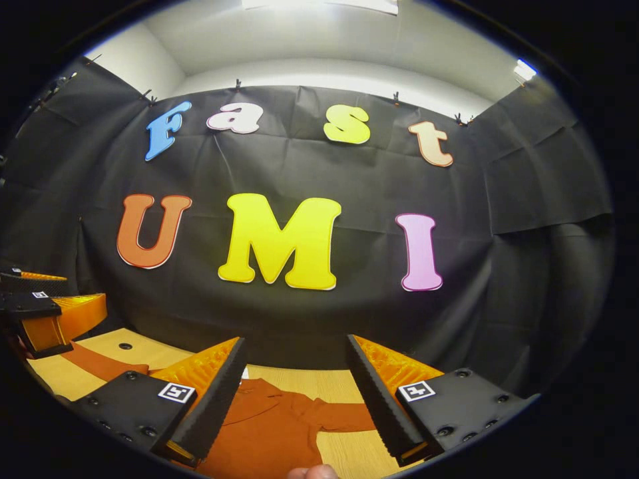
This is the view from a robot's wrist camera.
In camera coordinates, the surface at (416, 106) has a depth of 910 mm.
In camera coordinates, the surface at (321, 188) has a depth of 701 mm.
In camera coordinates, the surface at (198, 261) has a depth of 584 mm.
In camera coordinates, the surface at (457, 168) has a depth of 816 mm.
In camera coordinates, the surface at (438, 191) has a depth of 775 mm.
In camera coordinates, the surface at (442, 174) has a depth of 802 mm.
